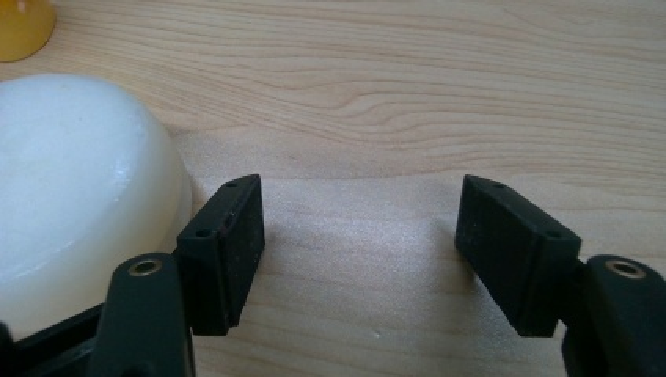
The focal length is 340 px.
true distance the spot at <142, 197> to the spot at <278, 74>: 0.08 m
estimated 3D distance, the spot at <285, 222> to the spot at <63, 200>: 0.06 m
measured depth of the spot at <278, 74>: 0.14 m
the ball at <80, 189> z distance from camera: 0.08 m
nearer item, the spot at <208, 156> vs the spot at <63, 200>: The spot at <63, 200>
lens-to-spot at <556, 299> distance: 0.07 m
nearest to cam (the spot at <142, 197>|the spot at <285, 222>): The spot at <142, 197>
